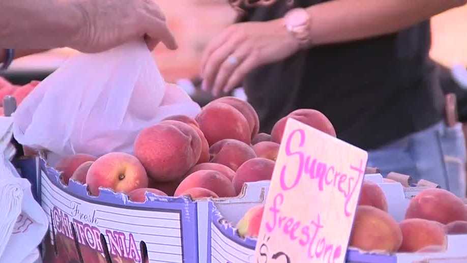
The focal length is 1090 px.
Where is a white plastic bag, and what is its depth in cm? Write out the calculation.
Location: (99, 103)
Opposite edges: (13, 127), (180, 89)
Apparent span = √((180 - 13)² + (127 - 89)²) = 171 px
True span ≈ 21.4 cm
Depth = focal length × true span / apparent span = 1090 × 21.4 / 171 = 136.4 cm
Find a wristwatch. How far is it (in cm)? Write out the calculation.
Location: (299, 26)
Opposite edges: (293, 9), (307, 47)
Apparent span = √((307 - 293)² + (47 - 9)²) = 40 px
True span ≈ 6.4 cm
Depth = focal length × true span / apparent span = 1090 × 6.4 / 40 = 174.4 cm
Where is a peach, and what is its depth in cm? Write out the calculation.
Location: (168, 150)
Opposite edges: (137, 157), (201, 142)
Apparent span = √((201 - 137)² + (157 - 142)²) = 66 px
True span ≈ 7.6 cm
Depth = focal length × true span / apparent span = 1090 × 7.6 / 66 = 125.5 cm
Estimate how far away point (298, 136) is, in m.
1.01
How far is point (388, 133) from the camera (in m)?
1.70
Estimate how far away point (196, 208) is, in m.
1.10
